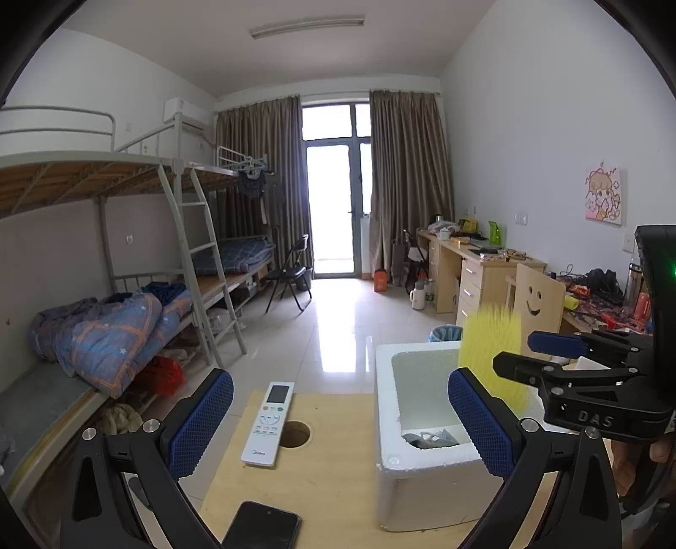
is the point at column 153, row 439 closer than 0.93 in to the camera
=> No
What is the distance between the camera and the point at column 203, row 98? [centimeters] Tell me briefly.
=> The camera sees the point at column 203, row 98 at a depth of 250 cm.
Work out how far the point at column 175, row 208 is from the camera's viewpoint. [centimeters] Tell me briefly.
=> In this image, the depth of the point at column 175, row 208 is roughly 121 cm.
